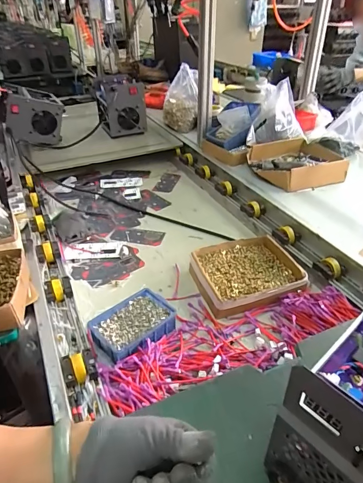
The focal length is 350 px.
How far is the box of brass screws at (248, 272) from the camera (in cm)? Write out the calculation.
Endpoints: (199, 293), (296, 262)
Physical span ≈ 23.4 cm
Apparent span = √((296 - 199)² + (293 - 262)²) = 102 px
Distance from the camera = focal length × physical span / apparent span = 350 × 23.4 / 102 = 80.3 cm
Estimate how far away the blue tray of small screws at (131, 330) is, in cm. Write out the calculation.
Endpoints: (95, 351), (172, 306)
Physical span ≈ 17.0 cm
Apparent span = √((172 - 95)² + (351 - 306)²) = 89 px
Distance from the camera = focal length × physical span / apparent span = 350 × 17.0 / 89 = 66.9 cm
